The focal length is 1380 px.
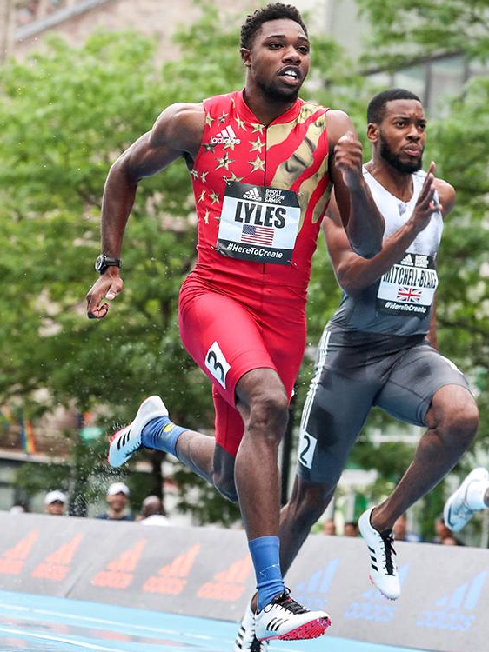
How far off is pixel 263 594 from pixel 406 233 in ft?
5.86

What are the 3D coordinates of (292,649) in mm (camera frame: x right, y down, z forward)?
(283, 1903, 8123)

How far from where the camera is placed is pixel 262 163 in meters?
6.02

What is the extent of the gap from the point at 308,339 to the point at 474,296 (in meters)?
2.60

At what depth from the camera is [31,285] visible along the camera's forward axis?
987 inches

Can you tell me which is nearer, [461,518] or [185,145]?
[185,145]

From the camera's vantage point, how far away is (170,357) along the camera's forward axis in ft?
74.1

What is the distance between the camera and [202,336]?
19.4ft

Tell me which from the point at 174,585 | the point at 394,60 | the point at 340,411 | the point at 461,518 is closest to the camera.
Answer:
the point at 340,411

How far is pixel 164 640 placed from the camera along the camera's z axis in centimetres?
805

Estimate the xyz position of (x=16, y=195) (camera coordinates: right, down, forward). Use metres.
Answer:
(-4.11, -2.35, 24.85)

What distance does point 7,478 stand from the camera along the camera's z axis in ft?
130

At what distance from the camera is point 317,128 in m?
6.17

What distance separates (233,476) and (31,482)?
2201 cm

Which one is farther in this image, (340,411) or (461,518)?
(461,518)

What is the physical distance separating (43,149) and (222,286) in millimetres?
19106

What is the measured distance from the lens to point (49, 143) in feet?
80.3

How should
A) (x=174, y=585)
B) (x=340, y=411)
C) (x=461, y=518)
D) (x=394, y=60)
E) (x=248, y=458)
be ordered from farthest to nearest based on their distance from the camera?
(x=394, y=60) > (x=174, y=585) > (x=461, y=518) > (x=340, y=411) > (x=248, y=458)

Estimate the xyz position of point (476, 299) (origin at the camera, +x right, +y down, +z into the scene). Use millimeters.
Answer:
(3500, -401, 20872)

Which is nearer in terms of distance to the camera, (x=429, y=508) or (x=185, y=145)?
(x=185, y=145)

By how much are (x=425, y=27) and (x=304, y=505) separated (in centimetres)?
1552

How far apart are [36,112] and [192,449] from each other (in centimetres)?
1842

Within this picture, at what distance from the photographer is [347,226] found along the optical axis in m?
6.01
